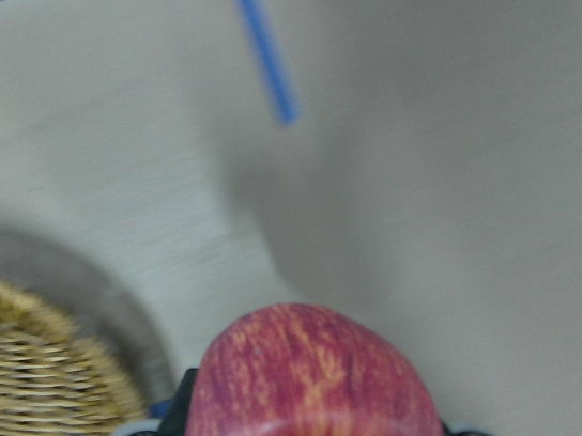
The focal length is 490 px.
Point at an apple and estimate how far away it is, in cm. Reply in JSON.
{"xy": [307, 403], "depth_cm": 9.5}
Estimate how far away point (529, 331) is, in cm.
25.5
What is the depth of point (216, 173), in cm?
24.7
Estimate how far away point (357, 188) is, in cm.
24.6
